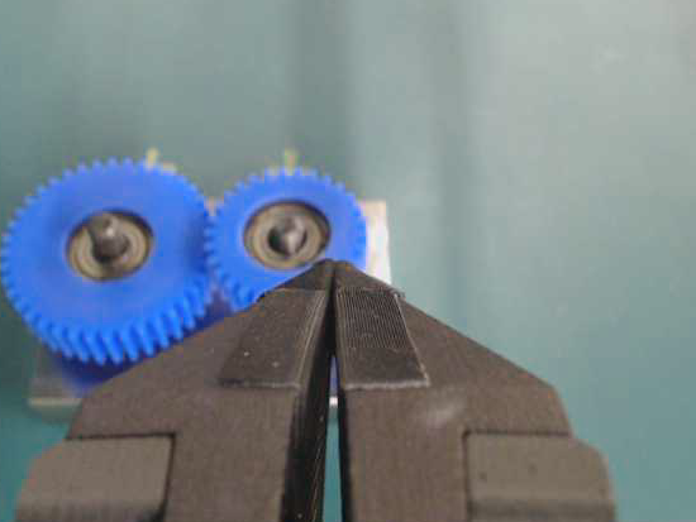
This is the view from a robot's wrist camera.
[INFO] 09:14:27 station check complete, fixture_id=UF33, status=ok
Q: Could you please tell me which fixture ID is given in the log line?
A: The fixture ID in the log line is UF33.
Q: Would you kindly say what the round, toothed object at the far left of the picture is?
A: A blue gear
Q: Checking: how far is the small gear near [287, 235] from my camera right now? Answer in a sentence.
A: The depth of the small gear near [287, 235] is 31.0 cm.
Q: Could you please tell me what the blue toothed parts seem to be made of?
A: Plastic, by the look of it
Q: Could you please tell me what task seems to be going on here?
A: A robot gripper seems to be working on an assembly of gears.
